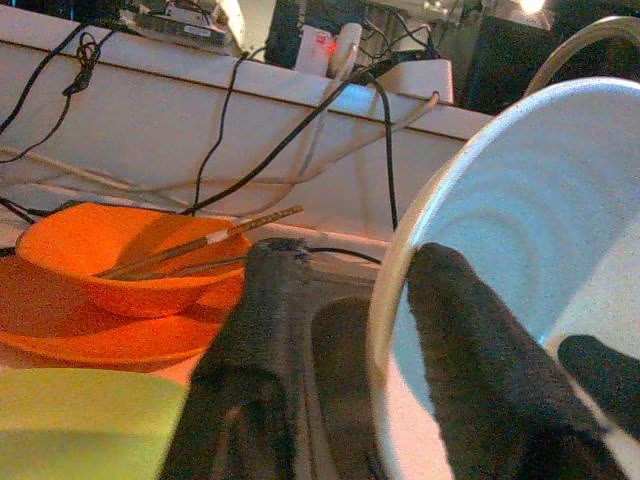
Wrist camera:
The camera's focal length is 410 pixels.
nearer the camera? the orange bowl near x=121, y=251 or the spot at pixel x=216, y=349 the spot at pixel x=216, y=349
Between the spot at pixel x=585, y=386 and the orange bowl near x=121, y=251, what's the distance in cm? 39.0 cm
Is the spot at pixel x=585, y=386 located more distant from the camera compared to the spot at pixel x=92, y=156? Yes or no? no
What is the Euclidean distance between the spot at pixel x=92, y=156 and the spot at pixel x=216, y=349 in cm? 51.8 cm
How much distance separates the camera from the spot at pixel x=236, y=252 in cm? 39.9 cm
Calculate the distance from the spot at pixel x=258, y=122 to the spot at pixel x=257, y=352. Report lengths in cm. 46.8 cm
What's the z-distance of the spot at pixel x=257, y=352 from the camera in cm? 6.1 cm
